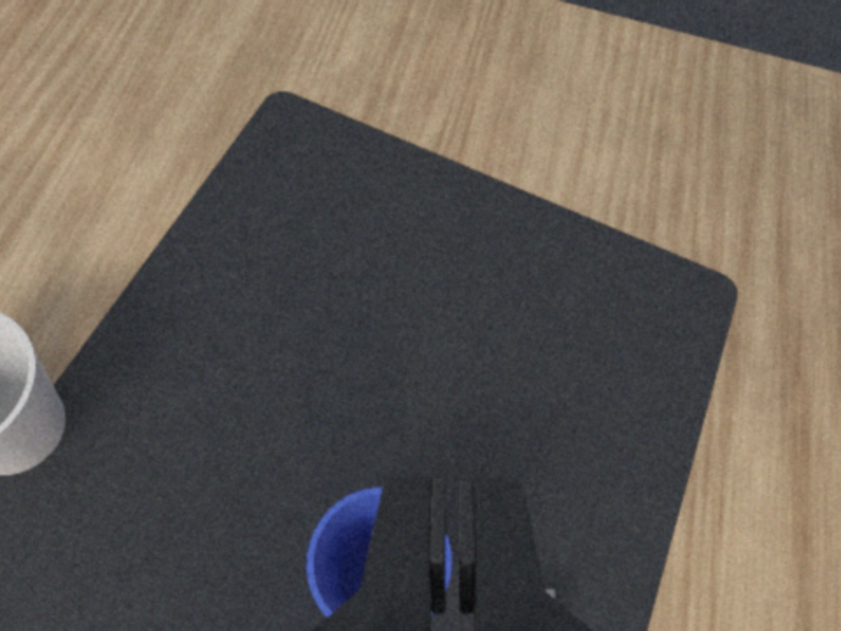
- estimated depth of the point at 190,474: 460 mm
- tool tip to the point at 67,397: 429 mm
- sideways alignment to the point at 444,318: Left by 3 mm
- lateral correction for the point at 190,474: Left by 164 mm
